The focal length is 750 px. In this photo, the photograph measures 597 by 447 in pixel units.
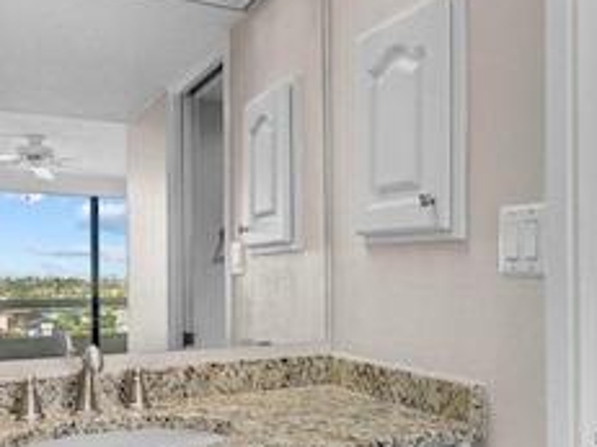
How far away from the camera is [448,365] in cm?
146

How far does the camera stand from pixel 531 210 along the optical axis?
127cm

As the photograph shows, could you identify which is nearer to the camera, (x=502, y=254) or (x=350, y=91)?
(x=502, y=254)

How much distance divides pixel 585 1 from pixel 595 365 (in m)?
0.61

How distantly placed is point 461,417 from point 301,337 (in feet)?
1.89

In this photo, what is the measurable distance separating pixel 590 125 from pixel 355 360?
2.66 ft

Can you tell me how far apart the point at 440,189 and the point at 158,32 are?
80cm

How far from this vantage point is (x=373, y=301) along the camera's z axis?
1723 mm

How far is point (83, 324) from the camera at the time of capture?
1631 mm

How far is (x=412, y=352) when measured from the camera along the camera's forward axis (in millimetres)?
1579

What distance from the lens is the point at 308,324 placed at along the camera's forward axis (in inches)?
74.0

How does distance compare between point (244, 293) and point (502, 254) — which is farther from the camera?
point (244, 293)

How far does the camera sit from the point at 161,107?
1798 mm

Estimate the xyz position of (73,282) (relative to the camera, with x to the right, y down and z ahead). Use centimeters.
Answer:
(-47, 13, 163)

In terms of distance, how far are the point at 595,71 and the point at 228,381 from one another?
104cm

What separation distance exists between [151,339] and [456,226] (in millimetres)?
740

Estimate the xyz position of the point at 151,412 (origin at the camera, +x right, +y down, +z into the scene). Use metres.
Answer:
(-0.30, 0.40, 1.57)

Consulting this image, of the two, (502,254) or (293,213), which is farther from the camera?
(293,213)

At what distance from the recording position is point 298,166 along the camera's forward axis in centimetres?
193

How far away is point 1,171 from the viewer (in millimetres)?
1610

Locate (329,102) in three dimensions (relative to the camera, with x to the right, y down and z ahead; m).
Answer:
(0.09, -0.30, 1.89)
